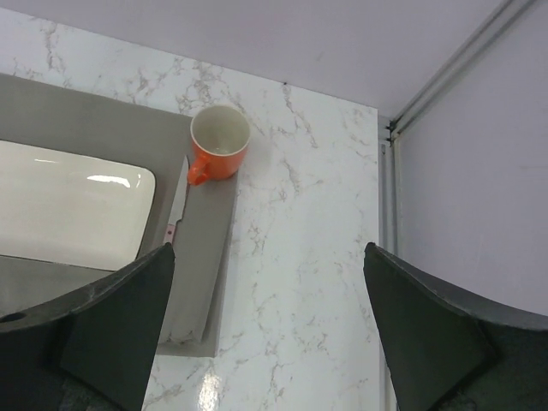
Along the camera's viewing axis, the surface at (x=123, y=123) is 53.0 centimetres out.
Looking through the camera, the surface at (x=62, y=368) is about 7.0 centimetres away.
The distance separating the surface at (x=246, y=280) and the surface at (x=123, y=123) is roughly 31.4 centimetres.
